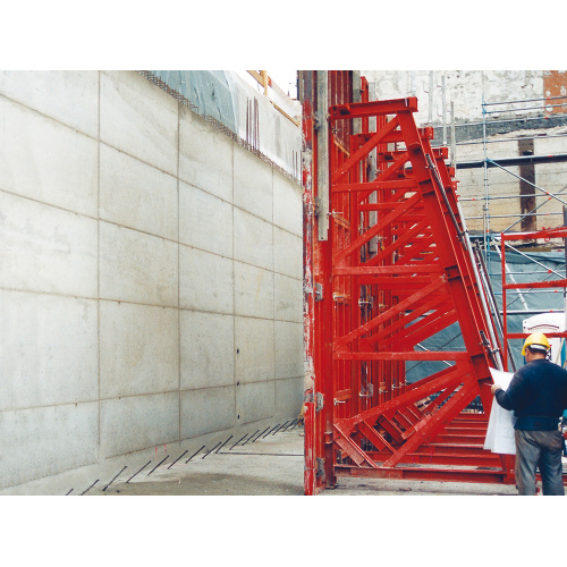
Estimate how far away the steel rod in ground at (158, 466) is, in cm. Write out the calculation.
Endpoints: (147, 475), (169, 454)
Physical size: about 40.2 cm
Size in the image = sqrt((169 - 147)^2 + (475 - 454)^2) = 30 px
Focal length: about 710 px
Distance from the camera = focal length * physical size / size in the image = 710 * 40.2 / 30 = 951.4 cm
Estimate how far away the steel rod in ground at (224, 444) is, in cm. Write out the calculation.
Endpoints: (232, 434), (214, 453)
Physical size: about 41.0 cm
Size in the image = sqrt((232 - 214)^2 + (453 - 434)^2) = 26 px
Distance from the camera = focal length * physical size / size in the image = 710 * 41.0 / 26 = 1119.6 cm
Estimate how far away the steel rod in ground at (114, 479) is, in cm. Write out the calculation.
Endpoints: (126, 465), (102, 491)
Physical size: about 41.3 cm
Size in the image = sqrt((126 - 102)^2 + (491 - 465)^2) = 35 px
Distance from the camera = focal length * physical size / size in the image = 710 * 41.3 / 35 = 837.8 cm
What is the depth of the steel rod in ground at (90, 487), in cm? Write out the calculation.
Endpoints: (81, 495), (99, 479)
Physical size: about 27.1 cm
Size in the image = sqrt((99 - 81)^2 + (495 - 479)^2) = 24 px
Distance from the camera = focal length * physical size / size in the image = 710 * 27.1 / 24 = 801.7 cm
